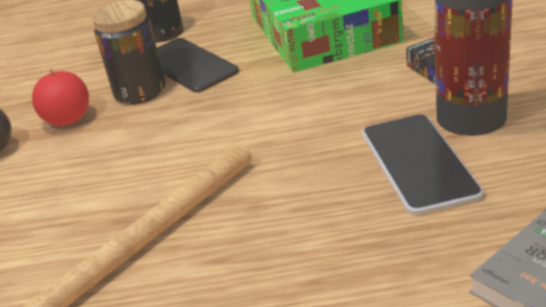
straight-line distance the spot at (x=217, y=152) to the box near (x=325, y=11)	10.2 in.
deeper object, the spot at (x=100, y=228) vs the box near (x=325, y=11)	The box near (x=325, y=11).
the spot at (x=43, y=138) or the spot at (x=31, y=215) farther away	The spot at (x=43, y=138).
camera depth of the spot at (x=231, y=141)	34.9 in.
